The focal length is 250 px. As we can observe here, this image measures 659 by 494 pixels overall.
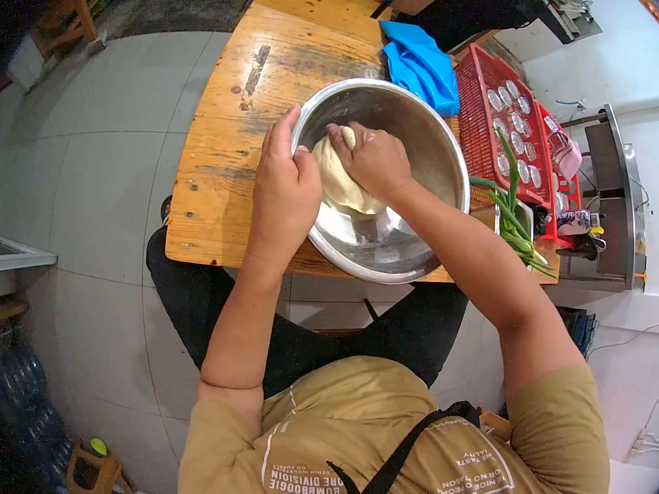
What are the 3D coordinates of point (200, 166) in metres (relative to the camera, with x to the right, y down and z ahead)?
(-0.184, -0.111, 0.312)

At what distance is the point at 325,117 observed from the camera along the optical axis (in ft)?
1.08

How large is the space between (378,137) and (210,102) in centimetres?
26.1

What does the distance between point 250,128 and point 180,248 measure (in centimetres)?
19.8

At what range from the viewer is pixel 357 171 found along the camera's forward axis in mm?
327

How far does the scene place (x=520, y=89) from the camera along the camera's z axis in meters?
0.45

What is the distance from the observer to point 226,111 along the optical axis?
321mm

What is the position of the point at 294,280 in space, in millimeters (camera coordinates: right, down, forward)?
(-132, 124, 947)

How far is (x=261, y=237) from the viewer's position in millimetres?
215

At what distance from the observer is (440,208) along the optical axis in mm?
289

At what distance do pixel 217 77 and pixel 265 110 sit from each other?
0.11 meters

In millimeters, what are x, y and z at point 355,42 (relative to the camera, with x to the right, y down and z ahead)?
(42, -425, 396)

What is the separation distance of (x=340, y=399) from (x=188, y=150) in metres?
0.40

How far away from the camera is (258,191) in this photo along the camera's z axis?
0.22 metres

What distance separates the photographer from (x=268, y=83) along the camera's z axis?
34.1 centimetres

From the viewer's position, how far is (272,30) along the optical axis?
0.34 meters
